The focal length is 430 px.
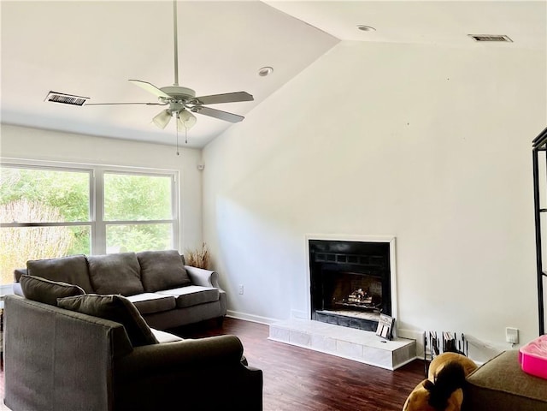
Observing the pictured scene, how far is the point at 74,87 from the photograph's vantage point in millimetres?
4219

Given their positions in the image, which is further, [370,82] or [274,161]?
[274,161]

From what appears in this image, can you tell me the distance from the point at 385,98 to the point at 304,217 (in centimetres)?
161

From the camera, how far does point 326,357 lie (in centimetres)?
416

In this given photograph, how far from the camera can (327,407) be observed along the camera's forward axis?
3.08m

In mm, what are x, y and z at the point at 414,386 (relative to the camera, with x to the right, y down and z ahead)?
(1109, 1426, 3418)

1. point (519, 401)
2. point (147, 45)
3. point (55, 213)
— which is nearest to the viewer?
point (519, 401)

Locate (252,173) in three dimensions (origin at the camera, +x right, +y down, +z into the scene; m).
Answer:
(-0.28, -0.42, 5.70)

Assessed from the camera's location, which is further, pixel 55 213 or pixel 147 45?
pixel 55 213

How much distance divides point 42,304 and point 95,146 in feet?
9.99

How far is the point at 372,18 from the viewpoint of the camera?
10.9 ft

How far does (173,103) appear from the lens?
3062 mm

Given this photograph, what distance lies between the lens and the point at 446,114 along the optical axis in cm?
403

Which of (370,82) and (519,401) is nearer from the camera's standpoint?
(519,401)

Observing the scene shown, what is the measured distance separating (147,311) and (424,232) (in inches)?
115

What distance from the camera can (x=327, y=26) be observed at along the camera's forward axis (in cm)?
404

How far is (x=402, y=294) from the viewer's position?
4.32 meters

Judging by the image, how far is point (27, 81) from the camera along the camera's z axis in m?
3.99

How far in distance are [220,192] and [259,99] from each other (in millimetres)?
1454

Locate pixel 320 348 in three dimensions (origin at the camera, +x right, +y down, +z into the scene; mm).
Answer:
(478, 1433, 4363)

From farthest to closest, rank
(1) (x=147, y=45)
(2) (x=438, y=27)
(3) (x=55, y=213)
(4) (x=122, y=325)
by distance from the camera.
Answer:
(3) (x=55, y=213)
(1) (x=147, y=45)
(2) (x=438, y=27)
(4) (x=122, y=325)

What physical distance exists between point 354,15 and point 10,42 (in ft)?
9.02

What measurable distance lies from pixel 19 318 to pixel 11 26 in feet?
7.22
